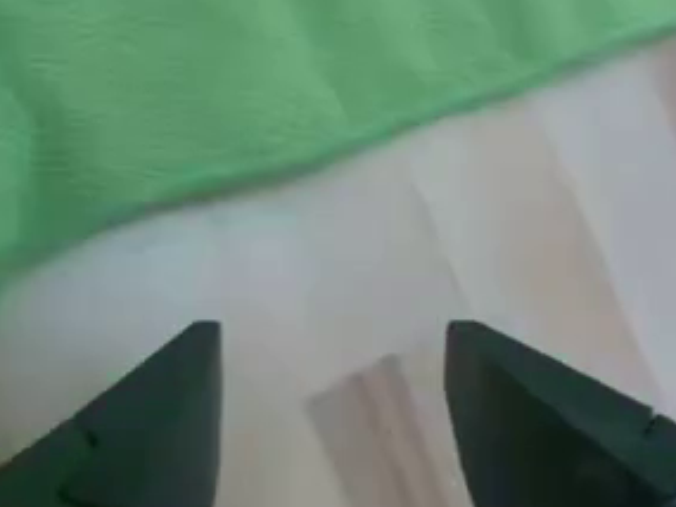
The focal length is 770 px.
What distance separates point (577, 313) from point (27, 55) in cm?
13.1

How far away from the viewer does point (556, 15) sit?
19.8 centimetres

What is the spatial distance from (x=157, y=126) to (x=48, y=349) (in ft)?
0.149

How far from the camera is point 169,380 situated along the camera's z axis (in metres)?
0.082

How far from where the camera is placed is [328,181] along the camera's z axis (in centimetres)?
15.8

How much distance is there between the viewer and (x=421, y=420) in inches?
6.26

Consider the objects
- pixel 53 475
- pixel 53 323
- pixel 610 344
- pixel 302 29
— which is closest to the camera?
pixel 53 475

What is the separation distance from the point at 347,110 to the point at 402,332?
0.048 metres

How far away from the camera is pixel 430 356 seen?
162mm

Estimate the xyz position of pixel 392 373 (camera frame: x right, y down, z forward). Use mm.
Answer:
(10, 24, 157)

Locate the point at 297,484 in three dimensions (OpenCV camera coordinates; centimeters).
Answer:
(-0.8, 4.2, 14.4)

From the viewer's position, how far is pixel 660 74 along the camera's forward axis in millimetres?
212

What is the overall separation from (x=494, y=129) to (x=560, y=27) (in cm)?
3.8

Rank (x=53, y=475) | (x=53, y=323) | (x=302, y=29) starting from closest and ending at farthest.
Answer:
(x=53, y=475) → (x=53, y=323) → (x=302, y=29)

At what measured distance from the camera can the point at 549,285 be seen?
0.181m

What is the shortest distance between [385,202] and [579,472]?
9.5 cm

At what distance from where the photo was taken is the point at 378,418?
0.506 ft

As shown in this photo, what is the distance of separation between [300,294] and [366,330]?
0.63 inches

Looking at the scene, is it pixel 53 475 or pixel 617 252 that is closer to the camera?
pixel 53 475

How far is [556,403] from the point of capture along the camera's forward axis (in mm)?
81

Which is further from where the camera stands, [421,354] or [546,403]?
[421,354]

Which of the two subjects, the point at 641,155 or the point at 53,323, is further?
the point at 641,155

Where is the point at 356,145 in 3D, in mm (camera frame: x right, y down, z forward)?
(4, -23, 162)
